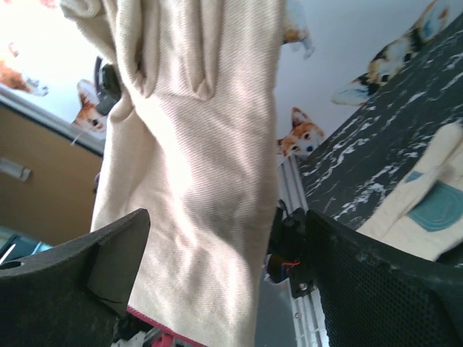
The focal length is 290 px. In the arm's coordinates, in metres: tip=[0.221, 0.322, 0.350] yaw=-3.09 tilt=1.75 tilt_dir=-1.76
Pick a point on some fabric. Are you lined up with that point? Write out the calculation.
Fabric: pixel (190, 158)
Going straight down, the gripper lands at: (227, 213)
Error right in the picture ≈ 0.019 m (measured in the arm's xy plane; from this camera angle, the point appears left of the landing spot)
Error up in the picture ≈ -0.007 m (measured in the arm's xy plane; from this camera angle, the point appears above the landing spot)
Picture right, in the arm's axes = (cos(yaw), sin(yaw)) = (cos(-3.09), sin(-3.09)) = (-0.999, -0.052)
Picture up, in the arm's axes = (-sin(yaw), cos(yaw)) = (0.052, -0.999)
Move = error right × picture right + error up × picture up = 0.019 × (-0.999, -0.052) + (-0.007) × (0.052, -0.999) = (-0.019, 0.006) m
New position = tip + move = (0.221, 0.322) + (-0.019, 0.006) = (0.202, 0.328) m
Distance to move = √((-0.019)² + 0.006²) = 0.01992 m
Lined up (within 0.02 m)? 0.01992 < 0.02, so yes
